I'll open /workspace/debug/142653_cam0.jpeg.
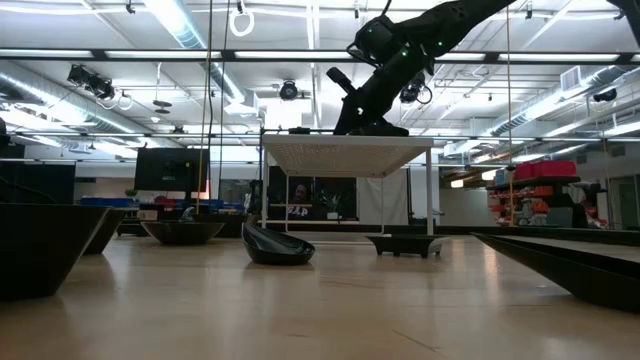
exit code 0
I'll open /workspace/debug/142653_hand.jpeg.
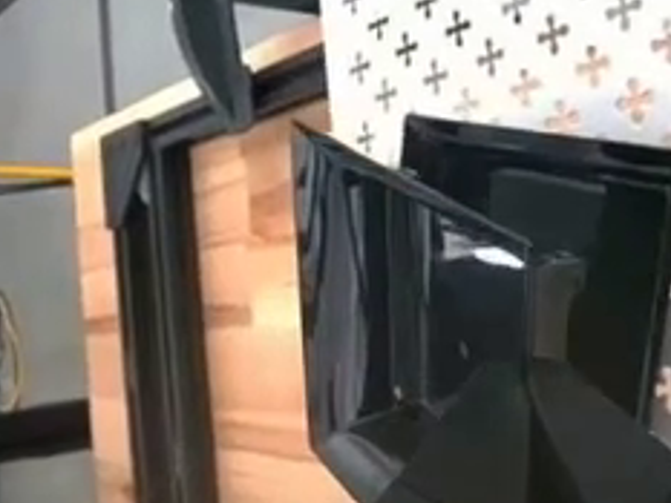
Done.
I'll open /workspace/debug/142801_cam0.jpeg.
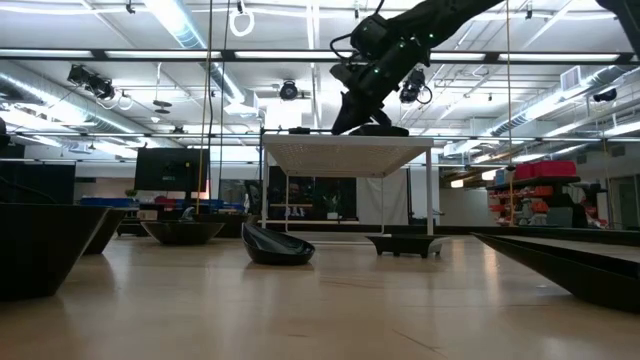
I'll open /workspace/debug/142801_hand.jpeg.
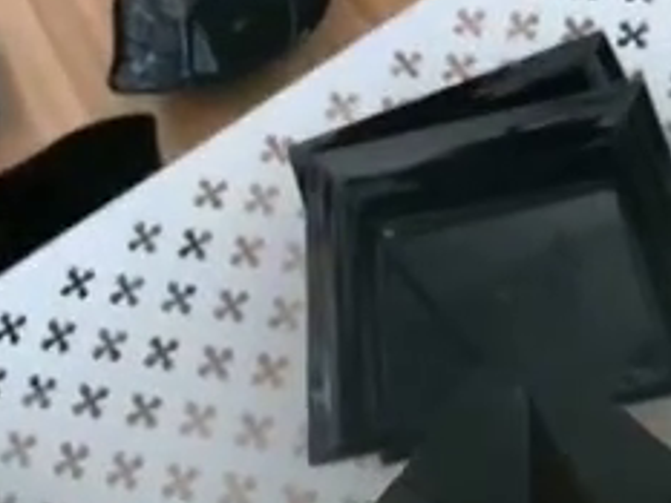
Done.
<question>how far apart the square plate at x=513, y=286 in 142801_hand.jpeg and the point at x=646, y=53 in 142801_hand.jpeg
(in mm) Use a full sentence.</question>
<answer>The direct distance between the square plate at x=513, y=286 in 142801_hand.jpeg and the point at x=646, y=53 in 142801_hand.jpeg works out to 61 millimeters.</answer>
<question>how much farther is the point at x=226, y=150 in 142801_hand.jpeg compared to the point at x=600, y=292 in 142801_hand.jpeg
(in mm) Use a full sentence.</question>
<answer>The offset in depth of the point at x=226, y=150 in 142801_hand.jpeg relative to the point at x=600, y=292 in 142801_hand.jpeg is 49 millimeters.</answer>
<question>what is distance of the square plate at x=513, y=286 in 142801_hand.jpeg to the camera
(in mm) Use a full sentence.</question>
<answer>From where the picture was taken, the square plate at x=513, y=286 in 142801_hand.jpeg is about 154 millimeters away.</answer>
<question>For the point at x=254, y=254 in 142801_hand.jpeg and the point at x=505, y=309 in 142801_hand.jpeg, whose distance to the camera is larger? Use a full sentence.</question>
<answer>Comparing how far the point at x=254, y=254 in 142801_hand.jpeg and the point at x=505, y=309 in 142801_hand.jpeg are from the camera, the farther is the point at x=254, y=254 in 142801_hand.jpeg.</answer>
